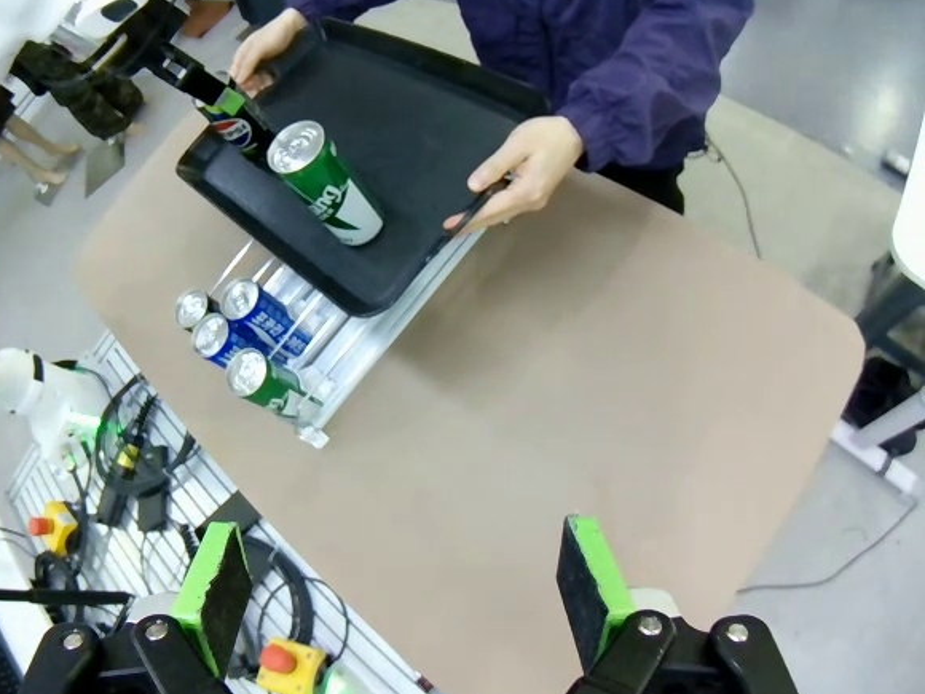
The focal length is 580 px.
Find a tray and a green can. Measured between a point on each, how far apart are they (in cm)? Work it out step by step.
Tray: pixel (412, 115), depth ≈ 60.8 cm
Green can: pixel (260, 382), depth ≈ 58.1 cm
Gap across the image ≈ 33.0 cm
Depth gap = 60.8 - 58.1 = 2.7 cm
Total distance = √(gap across the image² + depth gap²) = √(33.0² + 2.7²) = 33.1 cm
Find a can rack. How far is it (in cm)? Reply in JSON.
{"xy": [345, 350], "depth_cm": 71.6}
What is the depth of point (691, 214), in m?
1.559
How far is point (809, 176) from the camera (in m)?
1.471
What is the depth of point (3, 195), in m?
3.139
